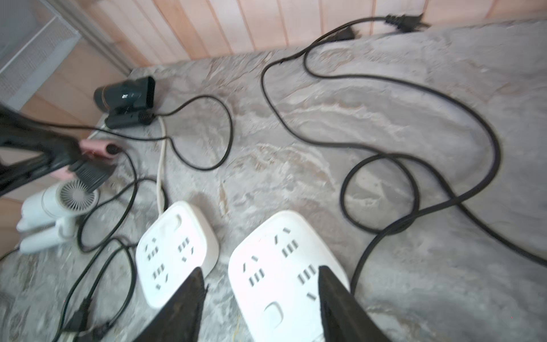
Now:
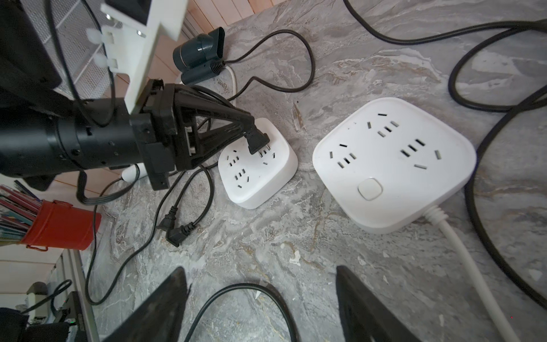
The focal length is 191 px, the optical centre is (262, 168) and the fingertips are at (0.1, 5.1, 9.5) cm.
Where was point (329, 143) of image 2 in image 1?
[243, 253]
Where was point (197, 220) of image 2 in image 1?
[115, 316]
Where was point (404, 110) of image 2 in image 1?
[302, 230]
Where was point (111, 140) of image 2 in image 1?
out of view
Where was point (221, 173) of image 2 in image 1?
[139, 267]
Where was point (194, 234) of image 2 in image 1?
[111, 336]
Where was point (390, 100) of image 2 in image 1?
[293, 215]
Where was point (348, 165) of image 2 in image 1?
[257, 283]
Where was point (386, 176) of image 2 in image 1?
[286, 302]
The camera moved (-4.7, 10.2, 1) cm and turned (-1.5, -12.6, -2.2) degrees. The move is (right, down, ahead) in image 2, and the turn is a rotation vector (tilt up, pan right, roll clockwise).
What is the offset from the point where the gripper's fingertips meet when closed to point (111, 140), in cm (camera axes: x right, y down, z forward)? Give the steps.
Match in image 1: out of view, so can't triangulate
Estimated depth ≈ 15.4 cm
Right of the camera ≈ -12.1 cm
Down from the camera ≈ -2.1 cm
From the fingertips = (right, down, depth) − fingertips = (-12.1, -2.1, 15.4) − (0.1, 5.1, 9.5) = (-12.2, -7.2, 5.9) cm
If I closed now, would that point be between the fingertips? no
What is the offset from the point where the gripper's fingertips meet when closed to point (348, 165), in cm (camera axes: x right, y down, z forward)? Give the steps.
Match in image 1: (257, 283)
Lens distortion: small, but non-square pixels can throw off triangulation
Estimated depth ≈ 17.6 cm
Right of the camera = (x − centre x) × depth ÷ focal length = (348 − 262) × 17.6 ÷ 191 = 7.9 cm
Down from the camera = (y − centre y) × depth ÷ focal length = (165 − 168) × 17.6 ÷ 191 = -0.3 cm
From the fingertips = (right, down, depth) − fingertips = (7.9, -0.3, 17.6) − (0.1, 5.1, 9.5) = (7.8, -5.4, 8.1) cm
If I closed now, would that point be between the fingertips? no
